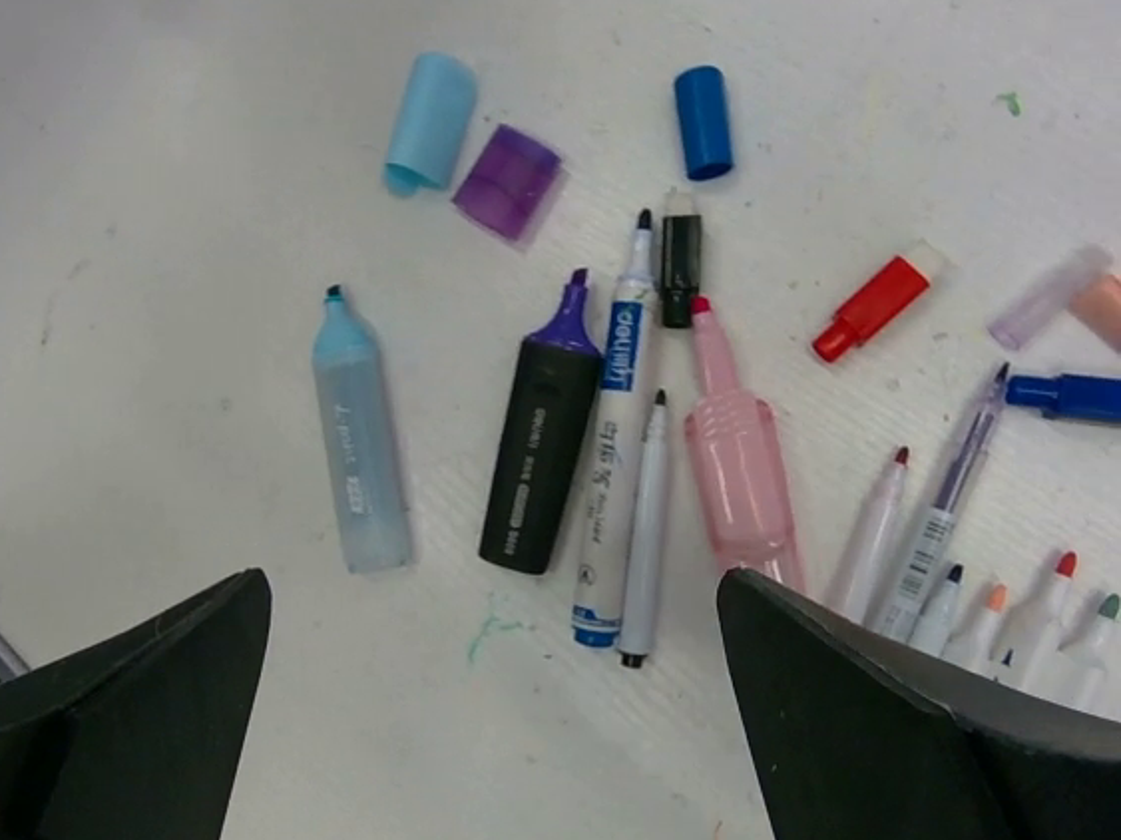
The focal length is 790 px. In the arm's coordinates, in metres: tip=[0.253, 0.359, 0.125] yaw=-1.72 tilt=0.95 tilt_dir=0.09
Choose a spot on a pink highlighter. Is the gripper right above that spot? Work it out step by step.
Pink highlighter: pixel (733, 444)
Where the gripper would land: (594, 530)
Error right in the image ≈ 0.042 m
Error up in the image ≈ 0.025 m
Image right, in the arm's axes = (cos(yaw), sin(yaw)) = (cos(-1.72), sin(-1.72)) = (-0.149, -0.989)
Image up, in the arm's axes = (-sin(yaw), cos(yaw)) = (0.989, -0.149)
Move = error right × image right + error up × image up = 0.042 × (-0.149, -0.989) + 0.025 × (0.989, -0.149) = (0.018, -0.045) m
New position = tip + move = (0.253, 0.359) + (0.018, -0.045) = (0.271, 0.314) m
Distance to move = √(0.018² + (-0.045)²) = 0.048 m
Lined up (within 0.02 m)? 0.048 ≥ 0.02, so no
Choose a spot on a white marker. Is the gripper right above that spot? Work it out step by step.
White marker: pixel (636, 643)
Where the gripper would land: (594, 530)
Error right in the image ≈ 0.012 m
Error up in the image ≈ -0.037 m
Image right, in the arm's axes = (cos(yaw), sin(yaw)) = (cos(-1.72), sin(-1.72)) = (-0.149, -0.989)
Image up, in the arm's axes = (-sin(yaw), cos(yaw)) = (0.989, -0.149)
Move = error right × image right + error up × image up = 0.012 × (-0.149, -0.989) + (-0.037) × (0.989, -0.149) = (-0.038, -0.006) m
New position = tip + move = (0.253, 0.359) + (-0.038, -0.006) = (0.215, 0.353) m
Distance to move = √((-0.038)² + (-0.006)²) = 0.038 m
Lined up (within 0.02 m)? 0.038 ≥ 0.02, so no
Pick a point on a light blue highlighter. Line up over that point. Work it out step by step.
Light blue highlighter: pixel (375, 538)
Where the gripper would land: (594, 530)
Error right in the image ≈ -0.076 m
Error up in the image ≈ -0.004 m
Image right, in the arm's axes = (cos(yaw), sin(yaw)) = (cos(-1.72), sin(-1.72)) = (-0.149, -0.989)
Image up, in the arm's axes = (-sin(yaw), cos(yaw)) = (0.989, -0.149)
Move = error right × image right + error up × image up = -0.076 × (-0.149, -0.989) + (-0.004) × (0.989, -0.149) = (0.007, 0.076) m
New position = tip + move = (0.253, 0.359) + (0.007, 0.076) = (0.260, 0.435) m
Distance to move = √(0.007² + 0.076²) = 0.076 m
Already lined up (within 0.02 m)? 0.076 ≥ 0.02, so no
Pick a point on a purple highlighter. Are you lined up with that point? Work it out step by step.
Purple highlighter: pixel (556, 369)
Where the gripper would land: (594, 530)
Error right in the image ≈ -0.012 m
Error up in the image ≈ 0.050 m
Image right, in the arm's axes = (cos(yaw), sin(yaw)) = (cos(-1.72), sin(-1.72)) = (-0.149, -0.989)
Image up, in the arm's axes = (-sin(yaw), cos(yaw)) = (0.989, -0.149)
Move = error right × image right + error up × image up = -0.012 × (-0.149, -0.989) + 0.050 × (0.989, -0.149) = (0.051, 0.004) m
New position = tip + move = (0.253, 0.359) + (0.051, 0.004) = (0.304, 0.363) m
Distance to move = √(0.051² + 0.004²) = 0.051 m
Lined up (within 0.02 m)? 0.051 ≥ 0.02, so no
